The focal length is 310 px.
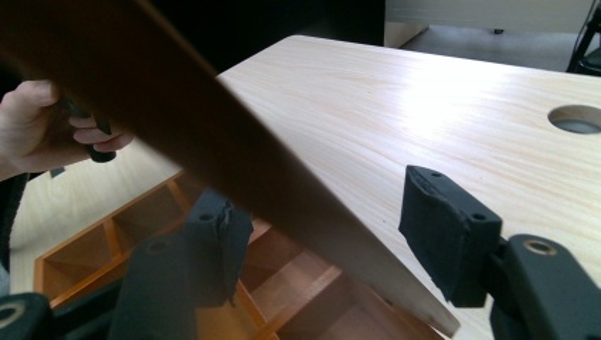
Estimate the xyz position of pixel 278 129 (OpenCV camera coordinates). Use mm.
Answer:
(-29, -55, 422)

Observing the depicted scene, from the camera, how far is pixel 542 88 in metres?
0.351

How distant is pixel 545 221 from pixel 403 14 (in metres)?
1.871

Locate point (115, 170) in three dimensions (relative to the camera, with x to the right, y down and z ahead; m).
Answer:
(-0.270, 0.002, 0.448)

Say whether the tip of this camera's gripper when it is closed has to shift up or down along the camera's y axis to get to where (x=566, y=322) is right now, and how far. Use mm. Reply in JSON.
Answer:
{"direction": "down", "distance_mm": 17}

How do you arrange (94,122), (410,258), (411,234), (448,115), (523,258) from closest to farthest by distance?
(523,258) → (411,234) → (410,258) → (94,122) → (448,115)

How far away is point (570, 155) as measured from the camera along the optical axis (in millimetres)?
274

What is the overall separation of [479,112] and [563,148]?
0.088 meters

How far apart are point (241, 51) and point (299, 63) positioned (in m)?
0.586

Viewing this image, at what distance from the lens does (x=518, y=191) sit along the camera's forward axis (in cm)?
25.9

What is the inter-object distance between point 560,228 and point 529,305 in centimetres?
23.4

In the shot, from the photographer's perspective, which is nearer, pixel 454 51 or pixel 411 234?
pixel 411 234

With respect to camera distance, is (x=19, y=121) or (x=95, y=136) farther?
(x=95, y=136)

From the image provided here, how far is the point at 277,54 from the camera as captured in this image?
63.0 centimetres

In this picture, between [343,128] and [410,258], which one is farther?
[343,128]

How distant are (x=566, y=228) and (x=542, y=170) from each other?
2.44 inches

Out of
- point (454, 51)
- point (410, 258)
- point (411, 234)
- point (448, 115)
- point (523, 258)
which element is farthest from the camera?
point (454, 51)

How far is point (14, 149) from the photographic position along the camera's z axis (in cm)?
27.8

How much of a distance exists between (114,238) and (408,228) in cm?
27.7

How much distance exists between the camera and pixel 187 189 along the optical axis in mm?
307

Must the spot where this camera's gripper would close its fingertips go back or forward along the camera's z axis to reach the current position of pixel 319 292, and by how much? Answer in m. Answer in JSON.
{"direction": "forward", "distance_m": 0.078}

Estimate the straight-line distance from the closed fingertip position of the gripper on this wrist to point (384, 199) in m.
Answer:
0.190

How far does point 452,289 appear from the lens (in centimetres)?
7.5

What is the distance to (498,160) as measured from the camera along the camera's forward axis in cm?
28.9

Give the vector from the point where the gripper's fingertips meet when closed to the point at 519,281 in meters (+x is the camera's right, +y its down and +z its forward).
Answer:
(0.032, 0.014, -0.055)

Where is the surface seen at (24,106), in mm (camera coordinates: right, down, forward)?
(-212, -48, 235)

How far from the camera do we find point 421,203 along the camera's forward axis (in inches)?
3.42
